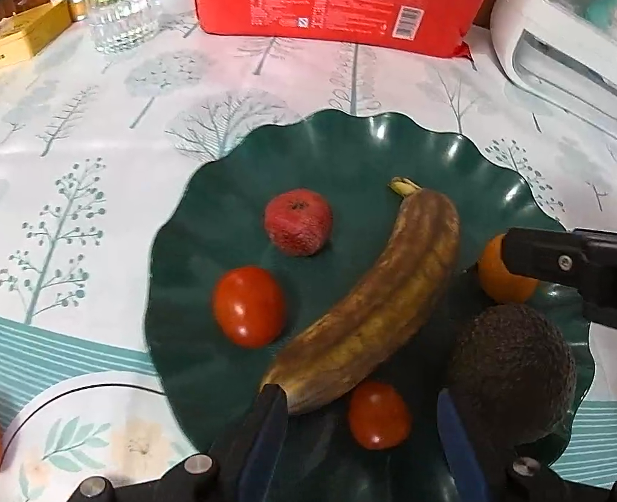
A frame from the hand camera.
Question: I want to know how far the spot at <178, 474> is from the camera. Tell me briefly.
Answer: Looking through the camera, the spot at <178, 474> is about 2.8 inches away.

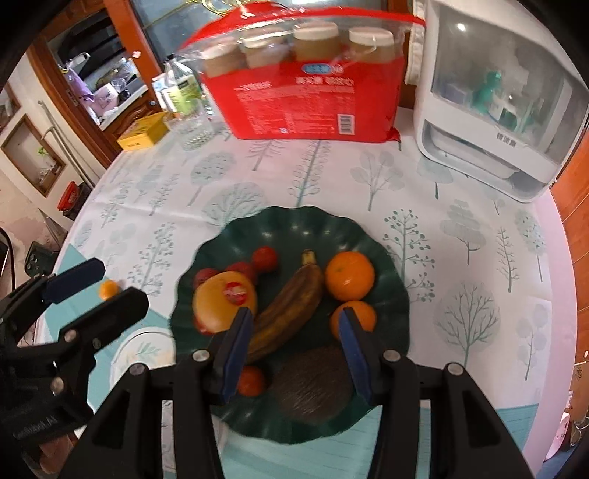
Question: I want to know how far the spot at <138, 292> is from the camera. Tell me briefly.
Answer: Looking through the camera, the spot at <138, 292> is about 3.6 inches away.

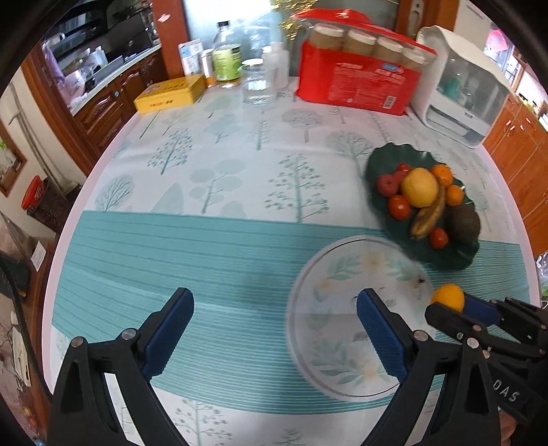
Question: I want to know how far the spot at <318, 275> is from the camera. Tell me briefly.
Answer: Looking through the camera, the spot at <318, 275> is about 9.2 inches away.

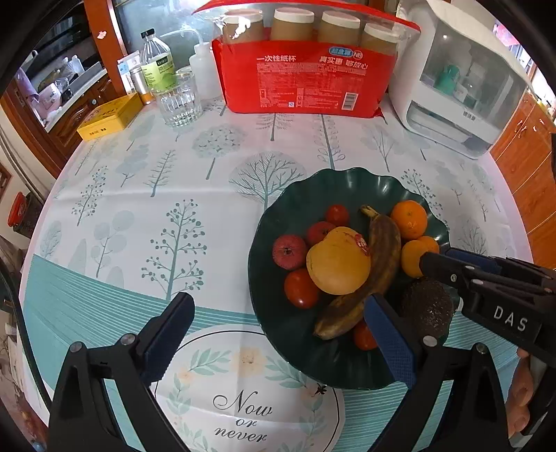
Question: I want to know how far the spot at <133, 191> is from the camera. Tell me briefly.
Answer: Looking through the camera, the spot at <133, 191> is about 10.5 inches away.

